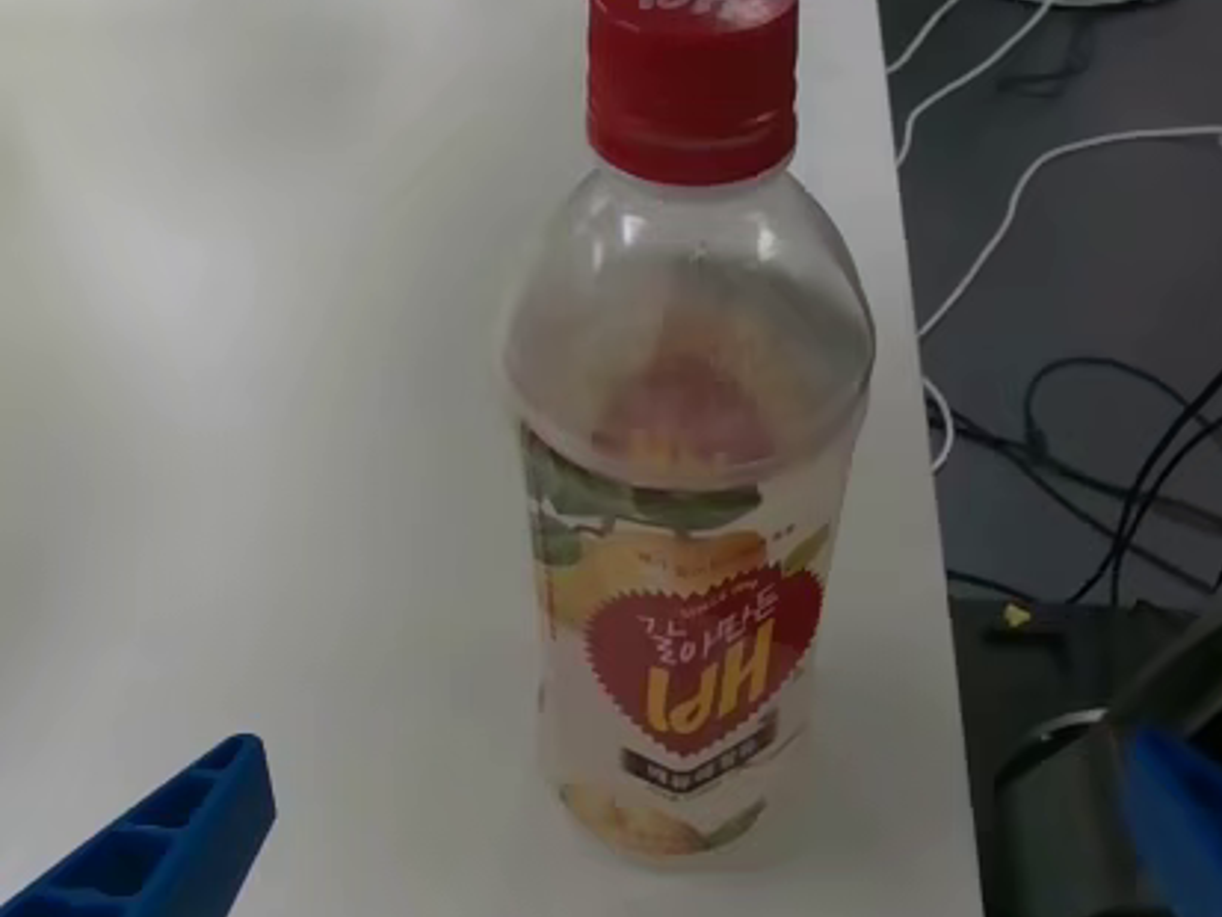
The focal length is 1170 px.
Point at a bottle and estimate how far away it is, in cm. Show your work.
Pixel: (690, 457)
Opposite edges: (508, 374), (857, 438)
Span in the image = sqrt((857 - 508)**2 + (438 - 374)**2) = 355 px
True span ~ 6.1 cm
Depth = focal length * true span / span in the image = 1170 * 6.1 / 355 = 20.1 cm
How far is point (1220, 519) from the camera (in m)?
1.395
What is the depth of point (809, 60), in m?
0.599
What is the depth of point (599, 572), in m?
0.216
